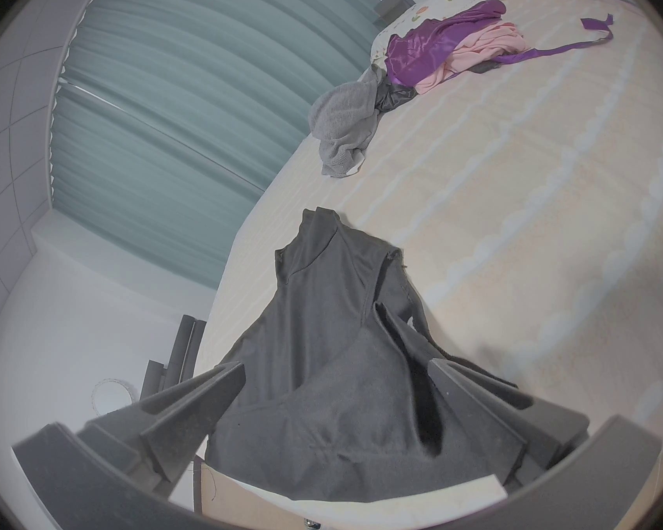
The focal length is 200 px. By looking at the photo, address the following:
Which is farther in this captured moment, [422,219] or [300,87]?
[300,87]

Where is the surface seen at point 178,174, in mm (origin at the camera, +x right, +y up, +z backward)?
(-1301, 763, -1369)

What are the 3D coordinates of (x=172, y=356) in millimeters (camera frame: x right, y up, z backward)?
(-1676, -961, -1671)

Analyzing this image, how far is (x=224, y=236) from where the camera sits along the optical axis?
6.197 feet

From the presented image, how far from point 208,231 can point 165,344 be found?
4.500ft

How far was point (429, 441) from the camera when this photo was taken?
0.089 metres

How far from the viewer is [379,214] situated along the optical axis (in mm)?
250

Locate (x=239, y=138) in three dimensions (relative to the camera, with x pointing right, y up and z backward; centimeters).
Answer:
(-68.5, 94.3, -127.8)

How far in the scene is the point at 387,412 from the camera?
12.3 centimetres

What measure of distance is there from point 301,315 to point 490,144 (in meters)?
0.305

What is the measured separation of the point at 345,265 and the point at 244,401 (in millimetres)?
303

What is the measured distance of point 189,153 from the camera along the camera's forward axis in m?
1.274

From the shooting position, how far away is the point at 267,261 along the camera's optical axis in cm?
52.6

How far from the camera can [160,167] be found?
128.2 cm

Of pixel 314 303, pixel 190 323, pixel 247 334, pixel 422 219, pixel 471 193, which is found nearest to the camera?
pixel 471 193

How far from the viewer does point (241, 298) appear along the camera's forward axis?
58.7cm

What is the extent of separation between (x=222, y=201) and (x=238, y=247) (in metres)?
0.856

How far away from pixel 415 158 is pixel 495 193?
13.1 cm

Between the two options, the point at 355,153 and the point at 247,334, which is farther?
the point at 247,334

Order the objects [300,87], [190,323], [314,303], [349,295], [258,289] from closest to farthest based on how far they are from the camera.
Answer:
1. [349,295]
2. [314,303]
3. [258,289]
4. [300,87]
5. [190,323]

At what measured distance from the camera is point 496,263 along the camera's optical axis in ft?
0.399

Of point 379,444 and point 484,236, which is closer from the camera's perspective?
point 379,444

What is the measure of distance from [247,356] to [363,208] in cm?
35.4
